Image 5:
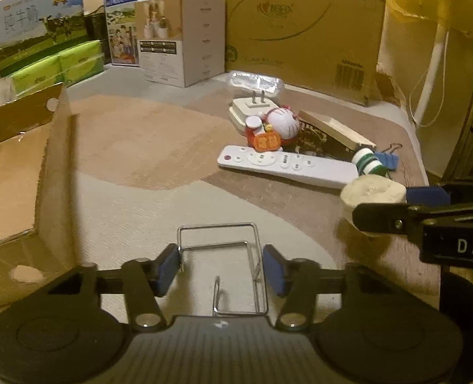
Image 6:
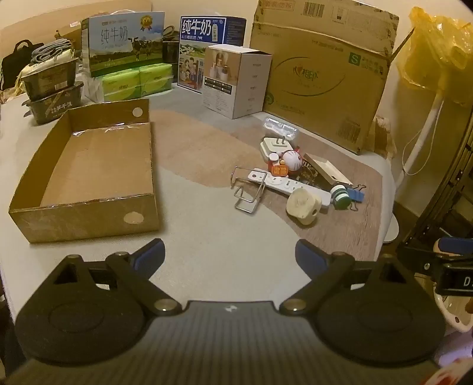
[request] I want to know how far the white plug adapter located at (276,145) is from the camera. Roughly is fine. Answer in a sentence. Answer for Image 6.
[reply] The distance between the lens and the white plug adapter located at (276,145) is 42cm.
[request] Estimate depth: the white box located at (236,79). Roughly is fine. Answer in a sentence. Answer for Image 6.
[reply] Looking through the camera, the white box located at (236,79) is about 49cm away.
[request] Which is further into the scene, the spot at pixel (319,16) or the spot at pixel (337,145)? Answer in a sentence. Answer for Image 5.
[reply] Depth comparison of the spot at pixel (319,16) and the spot at pixel (337,145): the farther is the spot at pixel (319,16).
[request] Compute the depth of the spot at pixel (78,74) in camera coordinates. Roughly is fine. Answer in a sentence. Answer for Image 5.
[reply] The camera depth at the spot at pixel (78,74) is 47cm.
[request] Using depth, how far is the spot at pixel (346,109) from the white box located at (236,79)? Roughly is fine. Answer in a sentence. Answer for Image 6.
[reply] The 3D distance between the spot at pixel (346,109) and the white box located at (236,79) comes to 28cm.
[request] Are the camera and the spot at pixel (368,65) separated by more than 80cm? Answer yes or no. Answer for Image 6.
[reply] No
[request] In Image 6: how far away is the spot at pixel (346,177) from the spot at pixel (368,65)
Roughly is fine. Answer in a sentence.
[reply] The distance of the spot at pixel (368,65) from the spot at pixel (346,177) is about 28cm.
